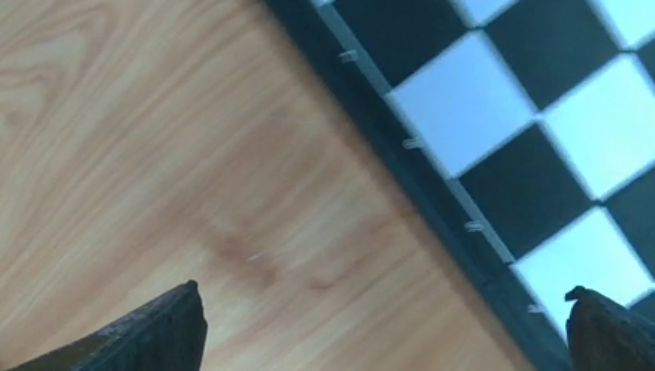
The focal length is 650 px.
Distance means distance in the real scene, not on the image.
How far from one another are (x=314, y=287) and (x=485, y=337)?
69 mm

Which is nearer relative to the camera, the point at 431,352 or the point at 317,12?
the point at 317,12

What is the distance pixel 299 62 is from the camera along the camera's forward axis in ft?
0.785

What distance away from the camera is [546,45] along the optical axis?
0.208 meters

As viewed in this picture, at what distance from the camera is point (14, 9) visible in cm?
24.9

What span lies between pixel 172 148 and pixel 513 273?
133mm

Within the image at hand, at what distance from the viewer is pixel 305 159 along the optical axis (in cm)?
24.4

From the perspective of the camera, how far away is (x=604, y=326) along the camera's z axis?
11.7 cm

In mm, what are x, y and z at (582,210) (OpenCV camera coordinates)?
(87, 8, 213)

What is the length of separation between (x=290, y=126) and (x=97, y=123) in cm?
7.2

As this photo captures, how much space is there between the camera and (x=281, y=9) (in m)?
0.218

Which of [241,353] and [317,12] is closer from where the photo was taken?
[317,12]

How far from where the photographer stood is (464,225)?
219 mm

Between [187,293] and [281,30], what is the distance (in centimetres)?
12.7

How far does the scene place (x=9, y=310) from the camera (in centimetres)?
26.6

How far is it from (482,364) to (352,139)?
101mm

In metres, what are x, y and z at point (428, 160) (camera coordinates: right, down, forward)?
(0.034, -0.008, 0.218)

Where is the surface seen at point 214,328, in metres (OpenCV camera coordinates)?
(-0.044, 0.056, 0.257)

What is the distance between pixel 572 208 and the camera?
0.700 feet

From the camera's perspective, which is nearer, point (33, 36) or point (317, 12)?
point (317, 12)

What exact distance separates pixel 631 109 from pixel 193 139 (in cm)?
15.5
